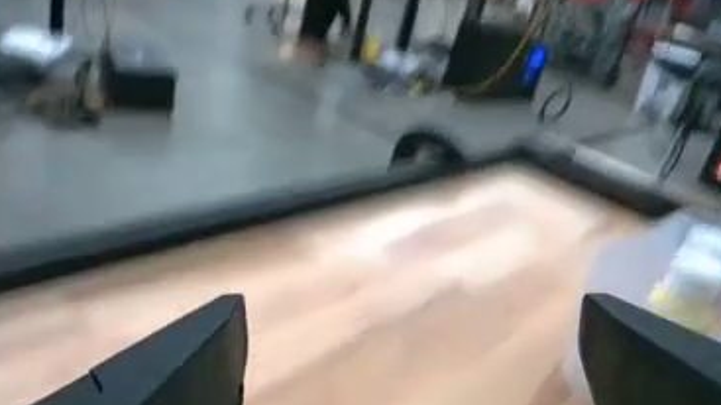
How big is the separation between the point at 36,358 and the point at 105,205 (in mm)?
2083

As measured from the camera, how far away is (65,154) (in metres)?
2.553

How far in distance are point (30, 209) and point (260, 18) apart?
162.72 inches

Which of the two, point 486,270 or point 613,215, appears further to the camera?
point 613,215

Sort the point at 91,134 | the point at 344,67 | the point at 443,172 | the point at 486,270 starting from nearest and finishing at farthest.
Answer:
the point at 486,270 → the point at 443,172 → the point at 91,134 → the point at 344,67

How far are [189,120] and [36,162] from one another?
0.898 metres

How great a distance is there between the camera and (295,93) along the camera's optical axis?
4076 millimetres

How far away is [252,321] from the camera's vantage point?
1.230 ft

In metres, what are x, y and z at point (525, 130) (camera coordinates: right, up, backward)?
(1.167, 0.507, -4.505)

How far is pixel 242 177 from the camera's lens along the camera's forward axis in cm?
272.4

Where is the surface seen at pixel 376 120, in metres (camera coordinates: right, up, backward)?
(0.096, 0.501, -3.923)

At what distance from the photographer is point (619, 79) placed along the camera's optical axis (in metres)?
5.452

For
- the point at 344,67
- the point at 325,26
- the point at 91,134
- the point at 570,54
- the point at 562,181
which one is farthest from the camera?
the point at 570,54

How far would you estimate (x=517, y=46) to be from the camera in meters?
4.836

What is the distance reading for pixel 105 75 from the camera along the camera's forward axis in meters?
3.167

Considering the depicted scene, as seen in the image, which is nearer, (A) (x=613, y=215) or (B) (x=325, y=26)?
(A) (x=613, y=215)

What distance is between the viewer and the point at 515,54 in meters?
4.858

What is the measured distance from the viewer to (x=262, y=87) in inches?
157.44

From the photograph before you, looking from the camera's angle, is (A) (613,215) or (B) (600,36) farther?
(B) (600,36)

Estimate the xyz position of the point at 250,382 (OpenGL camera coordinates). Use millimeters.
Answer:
(-57, -93, -327)

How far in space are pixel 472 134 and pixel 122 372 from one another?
13.519ft

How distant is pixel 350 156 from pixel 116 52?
132.8cm

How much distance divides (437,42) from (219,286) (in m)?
5.168
